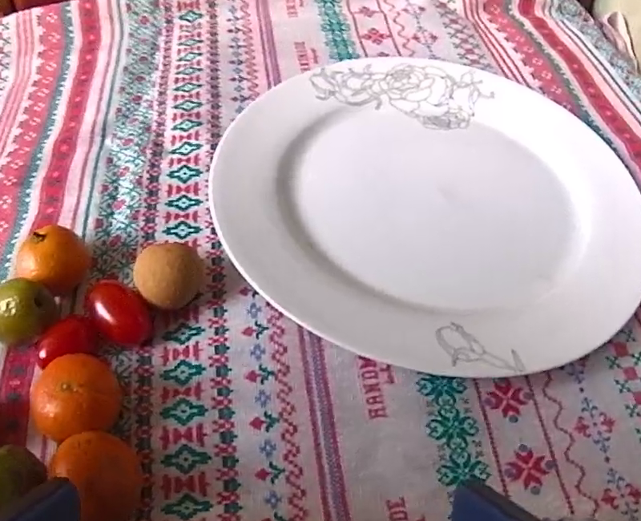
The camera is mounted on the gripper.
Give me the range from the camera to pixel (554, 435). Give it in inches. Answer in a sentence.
Relative to the camera, pixel (554, 435) sits at a depth of 8.1 in.
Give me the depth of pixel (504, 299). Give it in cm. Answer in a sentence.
In camera coordinates, pixel (504, 299) has a depth of 24.2 cm.
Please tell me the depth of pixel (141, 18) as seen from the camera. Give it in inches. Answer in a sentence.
Pixel (141, 18) lies at roughly 15.4 in from the camera.
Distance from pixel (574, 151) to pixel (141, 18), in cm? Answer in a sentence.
The distance from pixel (141, 18) to pixel (574, 151) is 29.9 cm.
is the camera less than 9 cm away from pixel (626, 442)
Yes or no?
no
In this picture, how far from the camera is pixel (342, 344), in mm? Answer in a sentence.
Pixel (342, 344) sits 213 mm from the camera.
